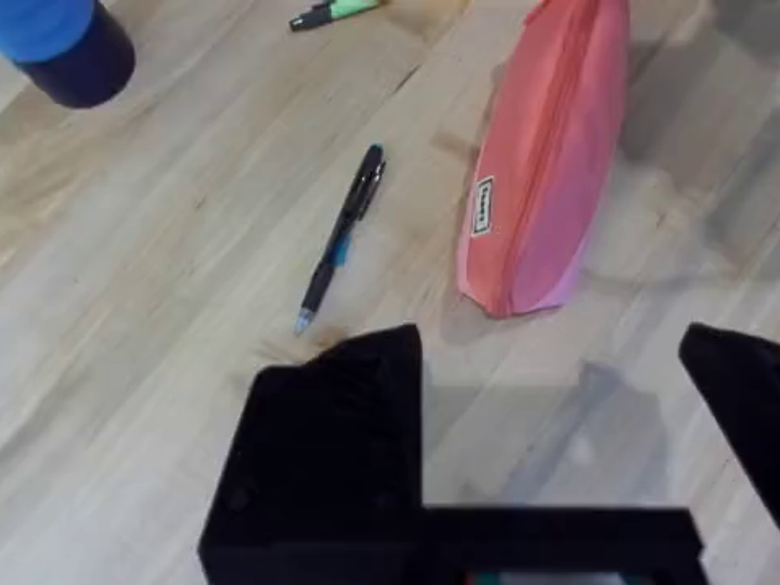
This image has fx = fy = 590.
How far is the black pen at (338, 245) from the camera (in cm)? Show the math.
Physical span: about 14.2 cm
Endpoints: (301, 332), (381, 147)
Span in the image = sqrt((381 - 301)^2 + (332 - 147)^2) = 202 px
Depth = focal length * physical span / span in the image = 590 * 14.2 / 202 = 41.5 cm
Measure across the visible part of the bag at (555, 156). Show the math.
Physical span: about 7.8 cm
Endpoints: (486, 137), (607, 171)
Span in the image = sqrt((607 - 486)^2 + (171 - 137)^2) = 126 px
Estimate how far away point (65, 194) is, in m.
0.43
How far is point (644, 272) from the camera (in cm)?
40.4
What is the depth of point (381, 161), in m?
0.43
